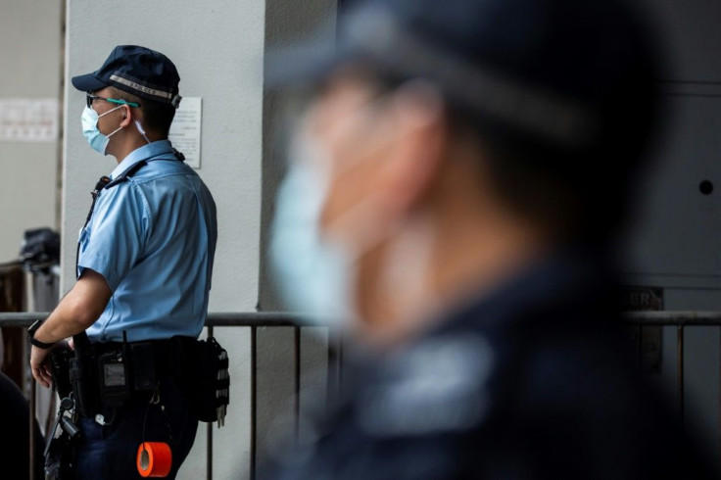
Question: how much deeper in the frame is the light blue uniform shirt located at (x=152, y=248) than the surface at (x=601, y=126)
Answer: The light blue uniform shirt located at (x=152, y=248) sits 1.99 m further back.

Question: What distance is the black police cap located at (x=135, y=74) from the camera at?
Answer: Around 4.62 m.

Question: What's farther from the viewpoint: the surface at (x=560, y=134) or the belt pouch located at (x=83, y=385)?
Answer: The belt pouch located at (x=83, y=385).

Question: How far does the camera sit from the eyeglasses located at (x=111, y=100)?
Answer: Its depth is about 4.64 m.

